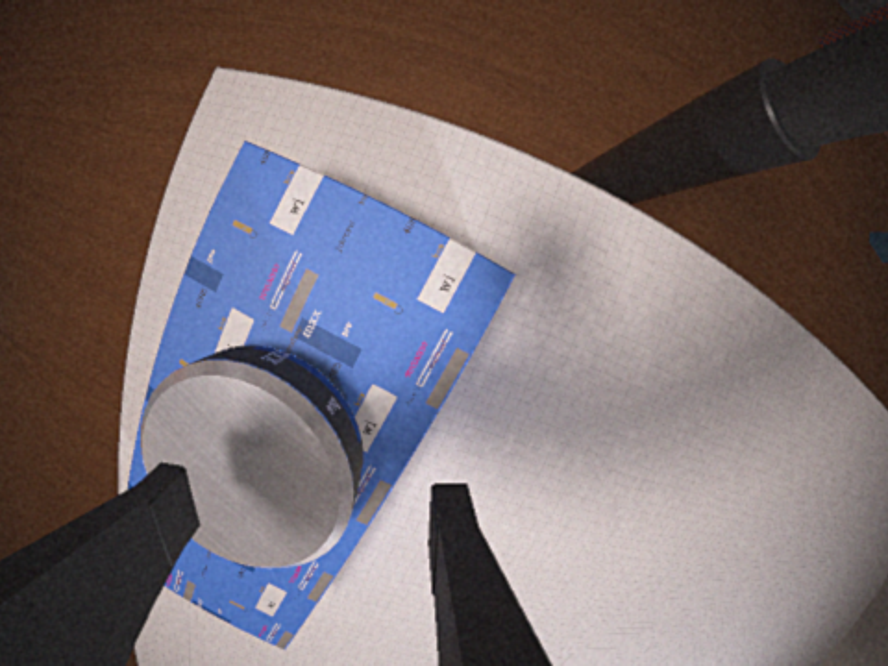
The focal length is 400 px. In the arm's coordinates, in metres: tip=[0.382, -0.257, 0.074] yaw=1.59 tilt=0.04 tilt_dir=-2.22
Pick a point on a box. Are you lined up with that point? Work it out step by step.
Box: at (337, 317)
Going straight down, the gripper lands at: (325, 463)
Gap right in the picture ≈ -0.001 m
Gap up in the picture ≈ 0.041 m
Picture right, in the arm's axes = (cos(yaw), sin(yaw)) = (cos(1.59), sin(1.59)) = (-0.019, 1.000)
Picture up, in the arm's axes = (-sin(yaw), cos(yaw)) = (-1.000, -0.019)
Move = gap right × picture right + gap up × picture up = -0.001 × (-0.019, 1.000) + 0.041 × (-1.000, -0.019) = (-0.041, -0.002) m
Goal = tip + move = (0.382, -0.257) + (-0.041, -0.002) = (0.341, -0.259) m
Distance to move = √((-0.041)² + (-0.002)²) = 0.041 m
Lined up (within 0.02 m)? 0.041 ≥ 0.02, so no
